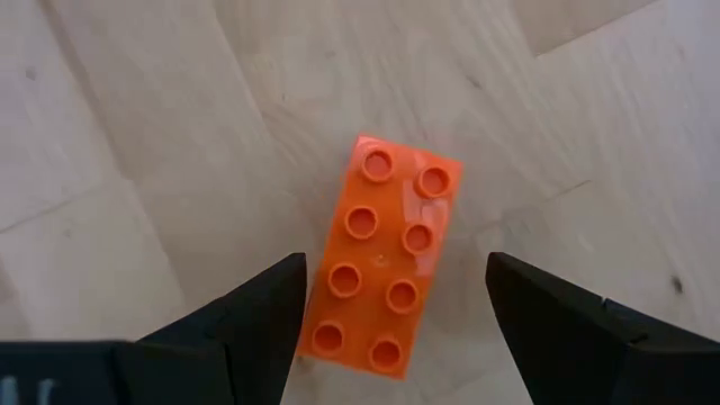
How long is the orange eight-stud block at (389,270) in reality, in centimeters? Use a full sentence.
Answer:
Physically, the orange eight-stud block at (389,270) is about 5.9 centimeters in length.
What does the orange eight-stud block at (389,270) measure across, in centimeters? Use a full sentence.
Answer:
The real-world width of the orange eight-stud block at (389,270) is close to 2.9 centimeters.
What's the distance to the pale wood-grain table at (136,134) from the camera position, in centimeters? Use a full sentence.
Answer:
The pale wood-grain table at (136,134) sits 11.3 centimeters from the camera.
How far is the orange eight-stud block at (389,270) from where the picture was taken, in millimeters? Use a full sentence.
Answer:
The range from the camera to the orange eight-stud block at (389,270) is 94 millimeters.
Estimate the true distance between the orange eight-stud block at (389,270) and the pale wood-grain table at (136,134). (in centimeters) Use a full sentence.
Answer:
The real-world distance between the orange eight-stud block at (389,270) and the pale wood-grain table at (136,134) is approximately 8.9 centimeters.
